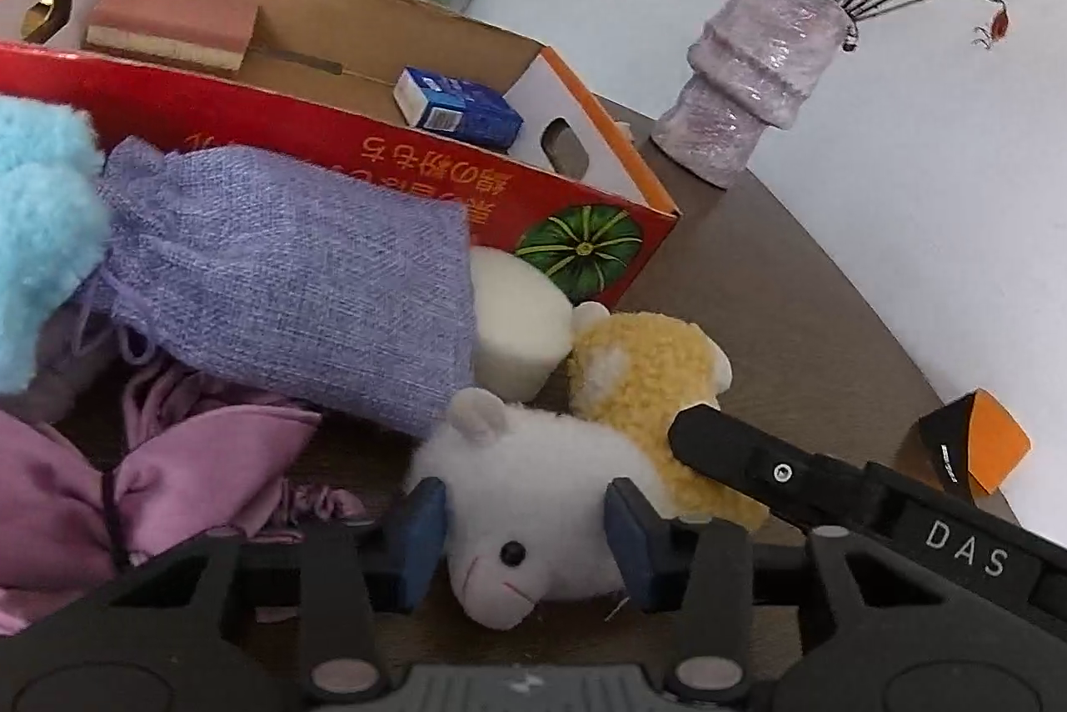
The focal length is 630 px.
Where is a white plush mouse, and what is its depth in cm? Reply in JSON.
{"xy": [526, 476], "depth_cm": 14.9}
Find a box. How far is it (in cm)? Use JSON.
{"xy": [452, 107], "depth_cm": 36.7}
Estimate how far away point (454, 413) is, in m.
0.160
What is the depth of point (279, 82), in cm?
33.8
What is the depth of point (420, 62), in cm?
40.2
